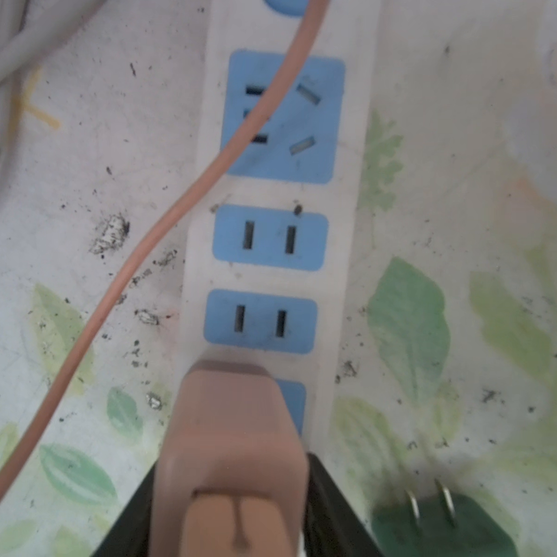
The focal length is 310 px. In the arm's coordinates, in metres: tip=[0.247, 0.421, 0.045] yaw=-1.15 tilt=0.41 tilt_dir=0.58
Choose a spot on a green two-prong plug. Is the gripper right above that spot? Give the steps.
Green two-prong plug: at (440, 530)
Where the gripper would land: (238, 421)
Gap right in the picture ≈ 0.072 m
Gap up in the picture ≈ -0.029 m
Picture right, in the arm's axes = (cos(yaw), sin(yaw)) = (cos(-1.15), sin(-1.15)) = (0.408, -0.913)
Picture up, in the arm's axes = (-sin(yaw), cos(yaw)) = (0.913, 0.408)
Move = gap right · picture right + gap up · picture up = 0.072 · (0.408, -0.913) + (-0.029) · (0.913, 0.408) = (0.003, -0.078) m
Target = tip + move = (0.247, 0.421) + (0.003, -0.078) = (0.250, 0.343) m
Length of the move = √(0.003² + (-0.078)²) = 0.078 m
Lined up (within 0.02 m)? 0.078 ≥ 0.02, so no
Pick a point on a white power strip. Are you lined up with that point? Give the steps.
White power strip: at (343, 202)
Where the gripper would land: (238, 421)
Gap right in the picture ≈ 0.033 m
Gap up in the picture ≈ 0.076 m
Picture right, in the arm's axes = (cos(yaw), sin(yaw)) = (cos(-1.15), sin(-1.15)) = (0.408, -0.913)
Picture up, in the arm's axes = (-sin(yaw), cos(yaw)) = (0.913, 0.408)
Move = gap right · picture right + gap up · picture up = 0.033 · (0.408, -0.913) + 0.076 · (0.913, 0.408) = (0.083, 0.001) m
Target = tip + move = (0.247, 0.421) + (0.083, 0.001) = (0.330, 0.422) m
Length of the move = √(0.083² + 0.001²) = 0.083 m
Lined up (within 0.02 m)? 0.083 ≥ 0.02, so no
